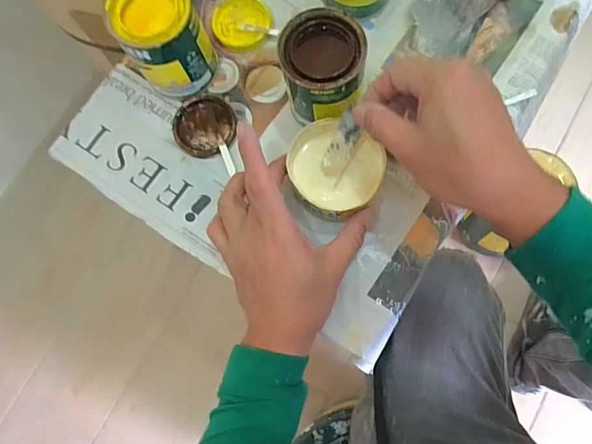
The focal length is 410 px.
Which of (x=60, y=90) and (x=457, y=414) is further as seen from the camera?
(x=60, y=90)

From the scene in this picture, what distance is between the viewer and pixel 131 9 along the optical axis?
37.6 cm

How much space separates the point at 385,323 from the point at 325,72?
0.22 m

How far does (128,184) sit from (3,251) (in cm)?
70.7

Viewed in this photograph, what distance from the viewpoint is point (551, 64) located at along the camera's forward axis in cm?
40.1

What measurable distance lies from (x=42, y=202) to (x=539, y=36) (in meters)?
0.95

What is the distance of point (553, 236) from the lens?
227 millimetres

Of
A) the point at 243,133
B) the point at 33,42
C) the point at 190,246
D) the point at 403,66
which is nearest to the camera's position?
the point at 403,66

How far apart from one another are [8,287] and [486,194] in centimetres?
101.3

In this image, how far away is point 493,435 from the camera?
15.83 inches

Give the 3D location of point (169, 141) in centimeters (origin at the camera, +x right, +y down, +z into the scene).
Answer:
(-12.0, -7.5, 42.2)

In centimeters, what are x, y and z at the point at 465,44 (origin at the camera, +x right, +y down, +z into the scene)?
(17.0, -17.5, 40.7)

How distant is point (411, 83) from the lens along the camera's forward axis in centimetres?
27.7

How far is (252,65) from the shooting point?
17.08 inches

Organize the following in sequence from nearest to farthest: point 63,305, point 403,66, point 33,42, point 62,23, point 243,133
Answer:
1. point 403,66
2. point 243,133
3. point 62,23
4. point 33,42
5. point 63,305

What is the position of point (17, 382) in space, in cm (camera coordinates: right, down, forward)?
(-59.2, 35.0, 91.0)

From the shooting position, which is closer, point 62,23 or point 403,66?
point 403,66

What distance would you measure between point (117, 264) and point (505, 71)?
80.0 centimetres

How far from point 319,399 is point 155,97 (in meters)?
0.65

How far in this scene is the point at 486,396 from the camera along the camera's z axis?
0.42 metres

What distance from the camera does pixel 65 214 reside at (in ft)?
3.08

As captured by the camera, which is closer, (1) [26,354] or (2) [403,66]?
(2) [403,66]

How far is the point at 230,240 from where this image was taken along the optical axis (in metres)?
0.35
